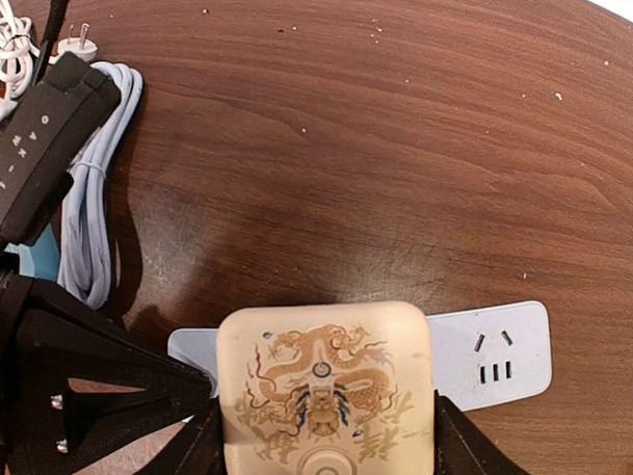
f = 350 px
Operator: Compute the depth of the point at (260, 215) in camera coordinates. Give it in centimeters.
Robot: Around 18.8 cm.
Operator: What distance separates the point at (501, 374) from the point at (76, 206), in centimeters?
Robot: Around 23.9 cm.
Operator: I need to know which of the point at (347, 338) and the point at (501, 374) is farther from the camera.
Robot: The point at (501, 374).
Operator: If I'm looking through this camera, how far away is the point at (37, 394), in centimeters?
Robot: Around 7.7 cm.
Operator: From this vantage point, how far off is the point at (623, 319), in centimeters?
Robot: Around 15.3 cm.
